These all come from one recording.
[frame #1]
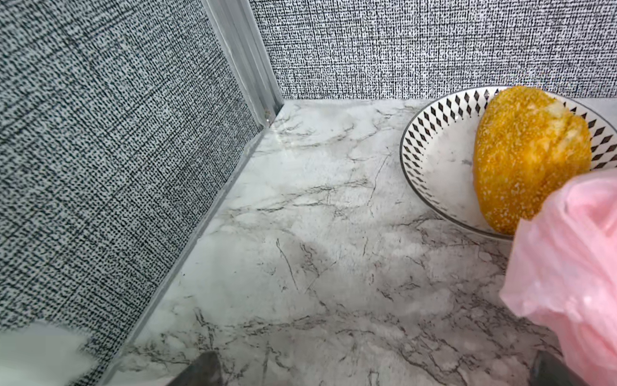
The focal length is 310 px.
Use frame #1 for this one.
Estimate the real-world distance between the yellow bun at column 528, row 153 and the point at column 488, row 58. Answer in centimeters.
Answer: They're about 23.4 cm apart.
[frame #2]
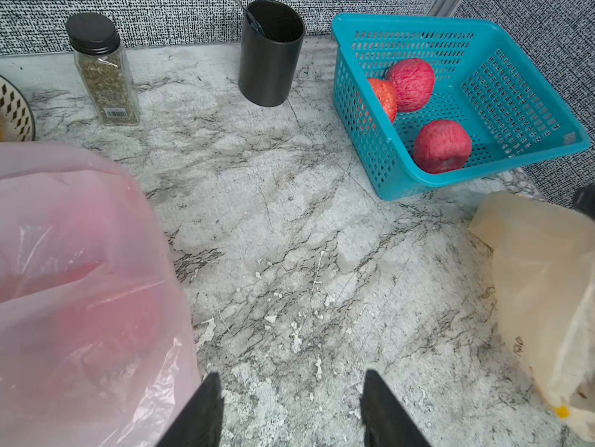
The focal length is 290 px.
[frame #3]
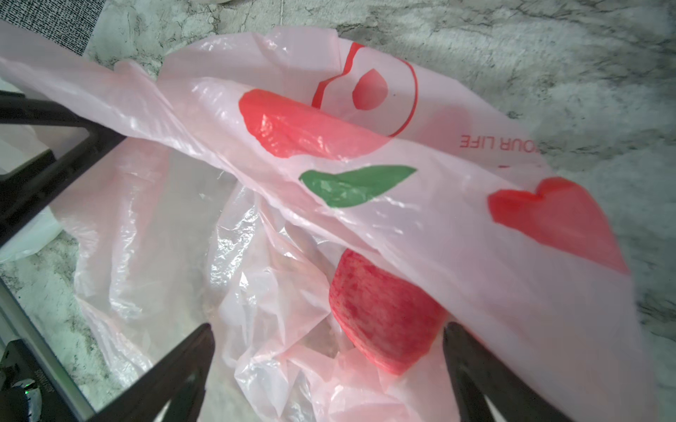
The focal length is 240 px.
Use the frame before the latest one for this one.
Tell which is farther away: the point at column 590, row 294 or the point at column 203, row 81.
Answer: The more distant is the point at column 203, row 81.
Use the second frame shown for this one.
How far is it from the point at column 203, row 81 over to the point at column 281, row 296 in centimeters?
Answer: That's roughly 30.4 cm.
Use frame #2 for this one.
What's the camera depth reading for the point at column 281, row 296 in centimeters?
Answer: About 31.4 cm.
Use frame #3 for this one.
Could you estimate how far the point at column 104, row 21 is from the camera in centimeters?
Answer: Around 42.7 cm.
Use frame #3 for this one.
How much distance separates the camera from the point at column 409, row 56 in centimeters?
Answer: It's about 22.0 cm away.
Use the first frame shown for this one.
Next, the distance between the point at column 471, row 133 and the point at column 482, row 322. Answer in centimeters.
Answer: I get 20.0 cm.
